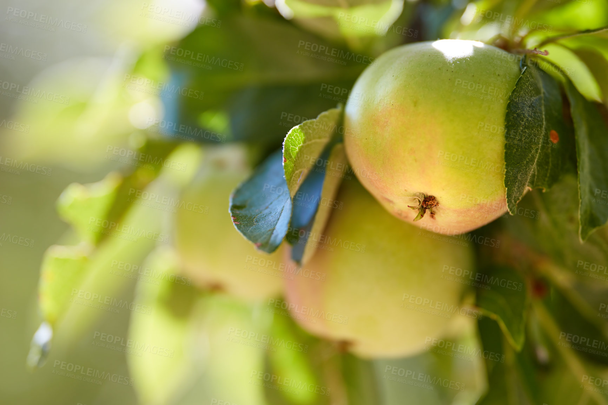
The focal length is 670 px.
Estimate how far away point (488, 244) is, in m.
0.314
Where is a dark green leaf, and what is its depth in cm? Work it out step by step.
Pixel: (533, 135)
Endpoints: (514, 212), (539, 68)
Apparent size = sqrt((539 - 514)^2 + (212 - 68)^2) = 146 px
True size: about 4.8 cm
Distance = focal length * true size / apparent size = 670 * 4.8 / 146 = 22.0 cm
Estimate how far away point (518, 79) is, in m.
0.219
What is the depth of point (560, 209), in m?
0.269
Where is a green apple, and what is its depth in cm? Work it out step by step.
Pixel: (434, 132)
Endpoints: (434, 41), (434, 231)
Apparent size = 231 - 41 = 190 px
True size: about 6.4 cm
Distance = focal length * true size / apparent size = 670 * 6.4 / 190 = 22.6 cm
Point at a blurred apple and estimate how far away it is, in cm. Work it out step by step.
Pixel: (380, 280)
Endpoints: (287, 280), (462, 293)
Apparent size = sqrt((462 - 287)^2 + (293 - 280)^2) = 175 px
True size: about 7.6 cm
Distance = focal length * true size / apparent size = 670 * 7.6 / 175 = 29.1 cm
